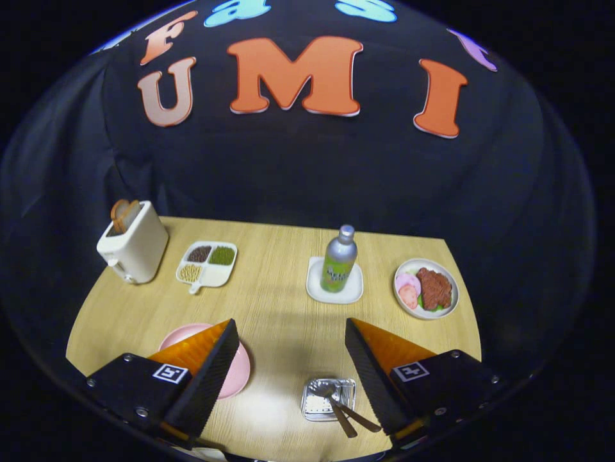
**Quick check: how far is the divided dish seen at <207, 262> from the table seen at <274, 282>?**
18.9 cm

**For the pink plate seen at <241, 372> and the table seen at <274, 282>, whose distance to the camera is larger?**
The table

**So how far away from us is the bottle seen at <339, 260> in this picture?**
37.7 cm

